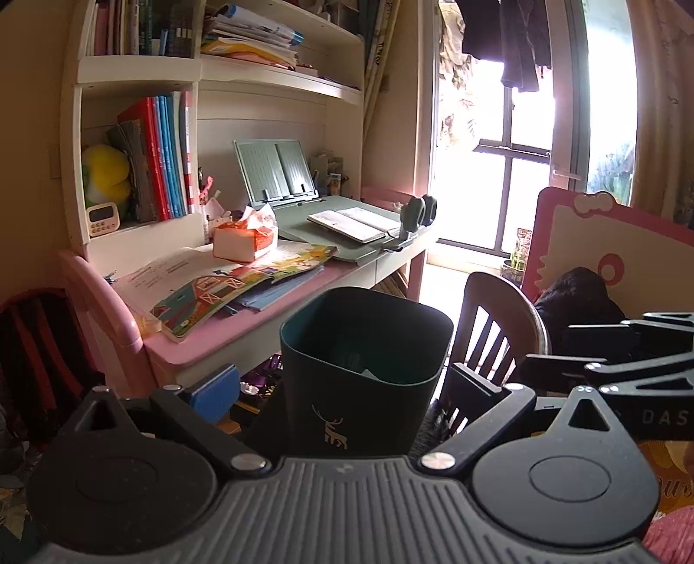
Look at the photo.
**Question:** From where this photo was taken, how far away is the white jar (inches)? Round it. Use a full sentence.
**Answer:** I'd need a view that shows the white jar, and this one doesn't.

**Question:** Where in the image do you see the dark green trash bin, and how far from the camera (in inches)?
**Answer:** <363, 360>, 24in

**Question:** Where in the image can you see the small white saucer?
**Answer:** I can't spot any small white saucer.

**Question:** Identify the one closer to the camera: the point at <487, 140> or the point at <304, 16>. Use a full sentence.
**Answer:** Out of the point at <487, 140> and the point at <304, 16>, closest to the camera is the point at <304, 16>.

